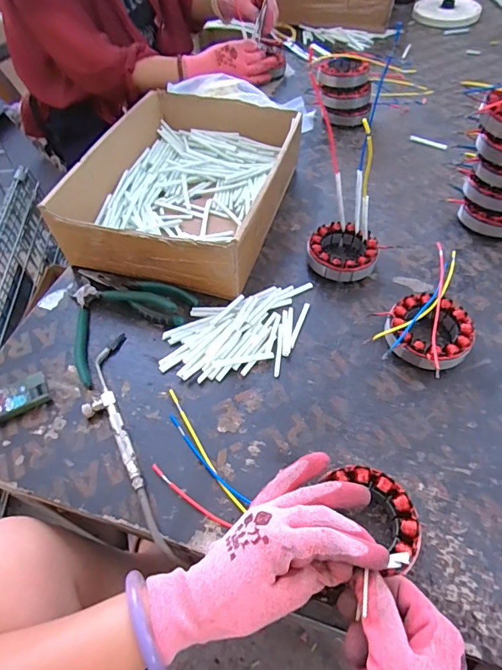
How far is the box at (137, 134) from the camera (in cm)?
57.7
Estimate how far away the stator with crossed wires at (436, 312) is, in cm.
46.3
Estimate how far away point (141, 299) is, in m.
0.480
